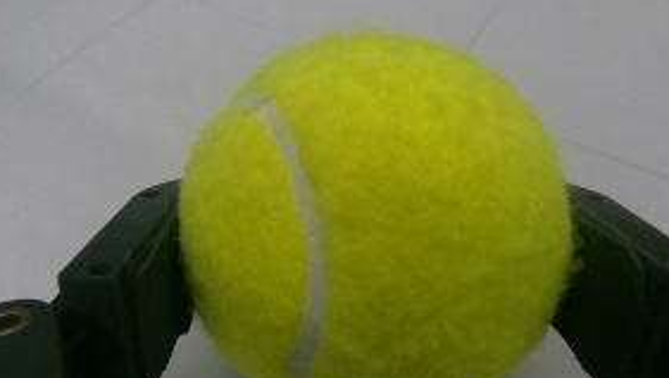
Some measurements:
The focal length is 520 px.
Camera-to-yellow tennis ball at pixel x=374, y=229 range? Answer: Around 5.5 cm
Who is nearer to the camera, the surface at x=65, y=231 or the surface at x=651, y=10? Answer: The surface at x=65, y=231
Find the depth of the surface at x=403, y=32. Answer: Around 19.7 cm
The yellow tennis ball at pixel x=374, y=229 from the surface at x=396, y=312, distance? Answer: Around 1.0 cm
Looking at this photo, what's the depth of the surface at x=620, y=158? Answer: Around 16.2 cm
